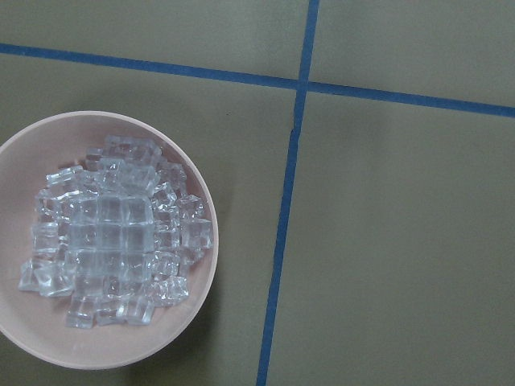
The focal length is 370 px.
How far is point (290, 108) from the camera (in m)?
0.379
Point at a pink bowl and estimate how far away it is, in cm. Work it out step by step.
Pixel: (54, 142)
Endpoints: (109, 112), (109, 367)
Size in pixels = 367 − 112 = 255 px
True size ≈ 19.8 cm
Depth = focal length × true size / size in pixels = 370 × 19.8 / 255 = 28.7 cm
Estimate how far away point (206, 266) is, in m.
0.318
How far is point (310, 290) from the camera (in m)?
0.381
